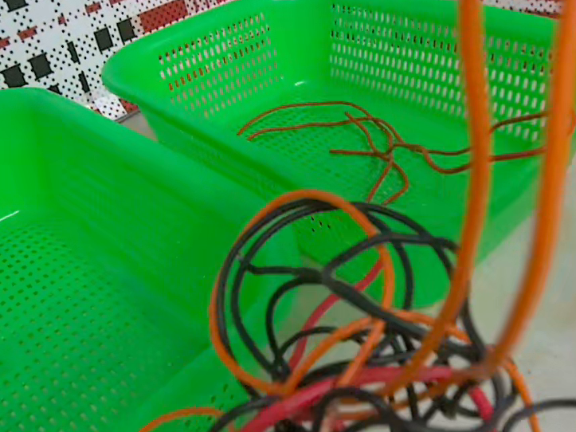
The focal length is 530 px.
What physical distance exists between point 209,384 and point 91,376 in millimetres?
162

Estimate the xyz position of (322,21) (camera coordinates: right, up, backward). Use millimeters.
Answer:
(37, 192, -574)

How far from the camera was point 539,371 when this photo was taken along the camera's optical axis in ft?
0.96

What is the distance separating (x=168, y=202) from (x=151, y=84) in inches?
8.16

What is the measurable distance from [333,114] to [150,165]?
0.26 meters

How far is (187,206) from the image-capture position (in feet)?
1.03

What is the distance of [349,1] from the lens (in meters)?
0.55

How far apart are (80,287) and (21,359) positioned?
0.209 ft

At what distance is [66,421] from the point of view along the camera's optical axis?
30.6 centimetres

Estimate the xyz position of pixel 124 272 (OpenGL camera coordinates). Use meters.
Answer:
(-0.119, -0.040, -0.397)

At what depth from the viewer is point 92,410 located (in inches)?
12.26

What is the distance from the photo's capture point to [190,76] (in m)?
0.53

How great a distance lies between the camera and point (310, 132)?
1.707 feet

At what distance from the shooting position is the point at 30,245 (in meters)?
0.44

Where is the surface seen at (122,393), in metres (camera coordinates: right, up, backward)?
(-0.097, -0.098, -0.317)

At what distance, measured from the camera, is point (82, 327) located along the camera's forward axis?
361 mm
